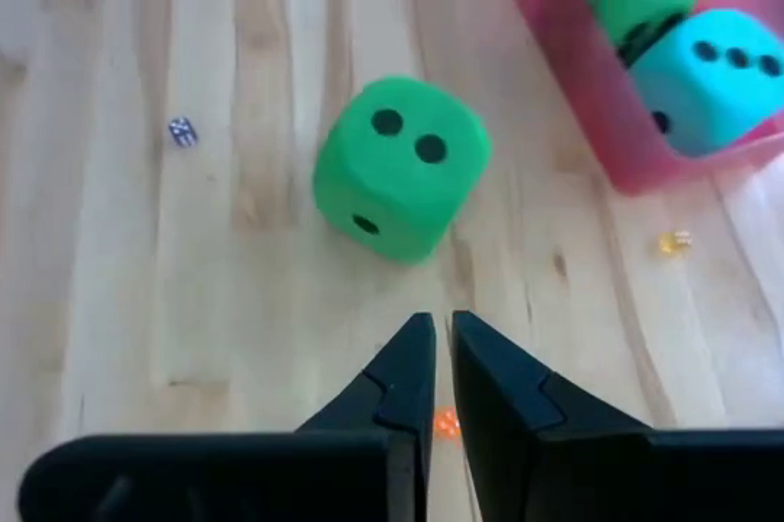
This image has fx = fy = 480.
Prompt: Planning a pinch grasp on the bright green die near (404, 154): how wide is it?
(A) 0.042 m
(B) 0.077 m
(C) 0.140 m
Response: (B)

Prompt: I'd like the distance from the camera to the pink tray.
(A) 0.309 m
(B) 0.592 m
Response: (A)

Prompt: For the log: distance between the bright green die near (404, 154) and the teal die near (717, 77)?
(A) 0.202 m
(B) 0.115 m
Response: (A)

